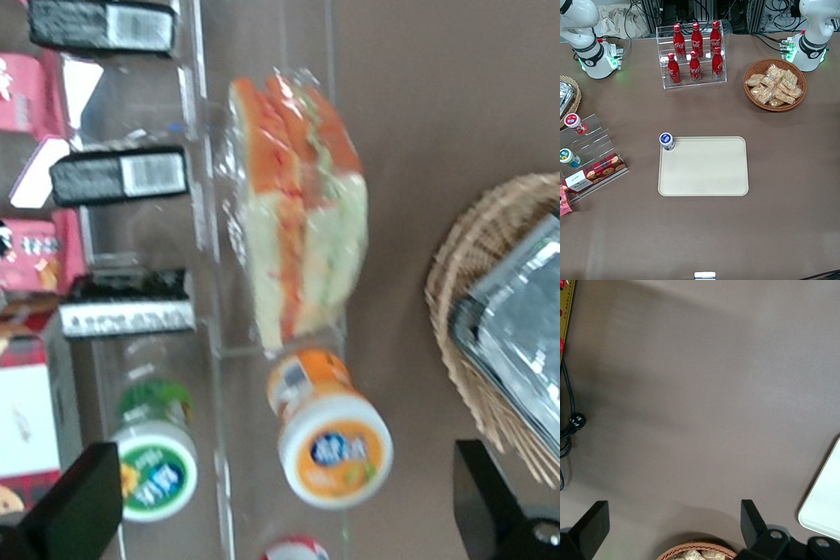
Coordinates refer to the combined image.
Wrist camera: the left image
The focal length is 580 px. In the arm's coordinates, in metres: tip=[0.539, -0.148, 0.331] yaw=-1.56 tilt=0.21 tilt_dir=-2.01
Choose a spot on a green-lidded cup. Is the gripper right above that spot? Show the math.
Green-lidded cup: at (154, 464)
Going straight down, the gripper lands at: (258, 298)
Gap right in the image ~ -0.062 m
Gap up in the image ~ -0.102 m
Image right, in the arm's axes = (cos(yaw), sin(yaw)) = (cos(-1.56), sin(-1.56)) = (0.011, -1.000)
Image up, in the arm's axes = (-sin(yaw), cos(yaw)) = (1.000, 0.011)
Move = gap right * image right + gap up * image up = -0.062 * (0.011, -1.000) + (-0.102) * (1.000, 0.011) = (-0.103, 0.061) m
Goal = tip + move = (0.539, -0.148) + (-0.103, 0.061) = (0.436, -0.087) m
Length of the move = sqrt((-0.103)**2 + 0.061**2) = 0.120 m
Lined up (within 0.02 m)? 0.120 >= 0.02, so no
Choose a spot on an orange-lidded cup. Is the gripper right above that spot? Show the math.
Orange-lidded cup: at (330, 447)
Going straight down, the gripper lands at: (258, 298)
Gap right in the image ~ 0.029 m
Gap up in the image ~ -0.068 m
Image right, in the arm's axes = (cos(yaw), sin(yaw)) = (cos(-1.56), sin(-1.56)) = (0.011, -1.000)
Image up, in the arm's axes = (-sin(yaw), cos(yaw)) = (1.000, 0.011)
Move = gap right * image right + gap up * image up = 0.029 * (0.011, -1.000) + (-0.068) * (1.000, 0.011) = (-0.068, -0.030) m
Goal = tip + move = (0.539, -0.148) + (-0.068, -0.030) = (0.471, -0.178) m
Length of the move = sqrt((-0.068)**2 + (-0.030)**2) = 0.074 m
Lined up (within 0.02 m)? 0.074 >= 0.02, so no
